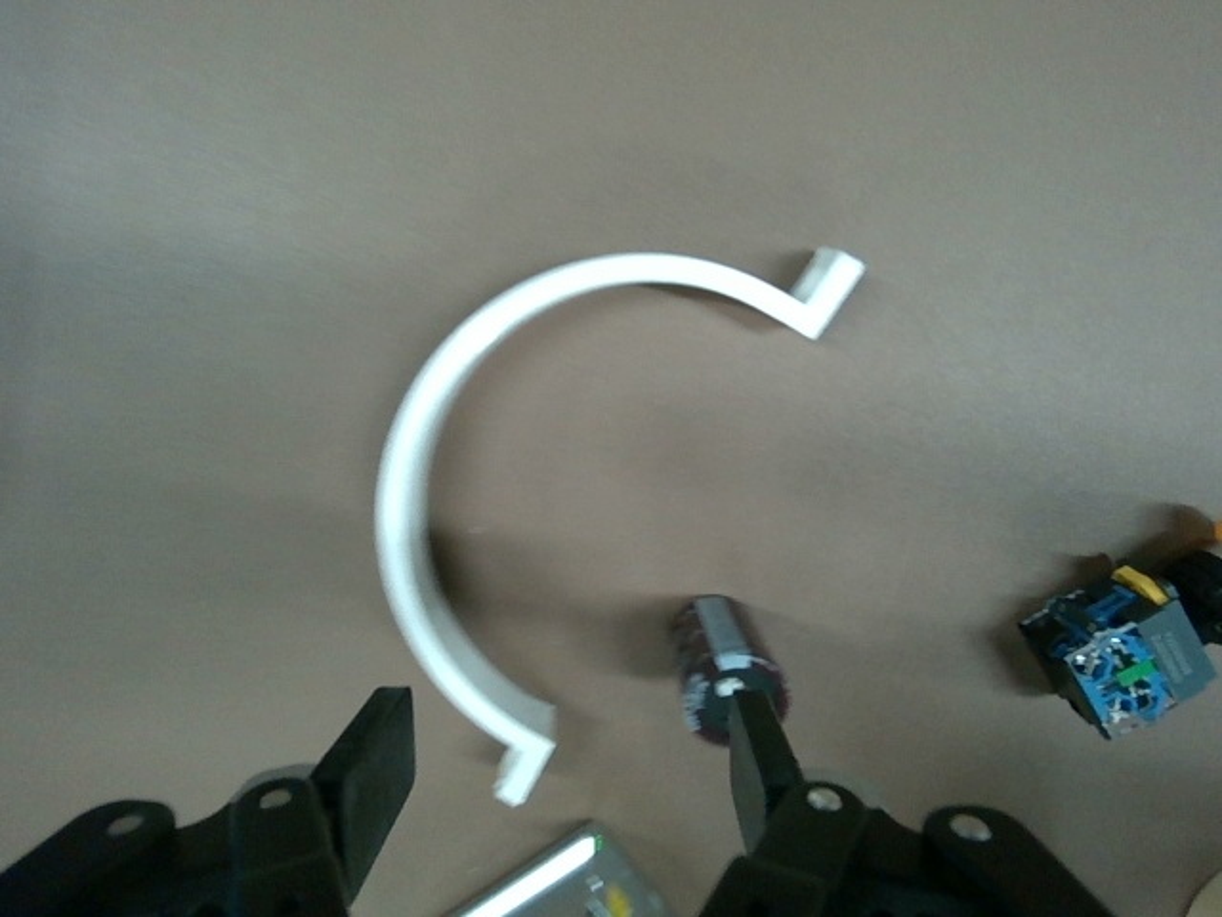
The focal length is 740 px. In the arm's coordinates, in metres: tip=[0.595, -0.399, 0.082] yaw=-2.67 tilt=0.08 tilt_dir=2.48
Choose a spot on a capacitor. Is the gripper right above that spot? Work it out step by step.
Capacitor: at (722, 671)
Where the gripper would land: (577, 616)
Gap right in the image ~ 0.040 m
Gap up in the image ~ 0.000 m
Image right, in the arm's axes = (cos(yaw), sin(yaw)) = (cos(-2.67), sin(-2.67)) = (-0.891, -0.454)
Image up, in the arm's axes = (-sin(yaw), cos(yaw)) = (0.454, -0.891)
Move = gap right * image right + gap up * image up = 0.040 * (-0.891, -0.454) + 0.000 * (0.454, -0.891) = (-0.036, -0.018) m
Target = tip + move = (0.595, -0.399) + (-0.036, -0.018) = (0.559, -0.417) m
Distance to move = sqrt((-0.036)**2 + (-0.018)**2) = 0.040 m
Lined up (within 0.02 m)? 0.040 >= 0.02, so no
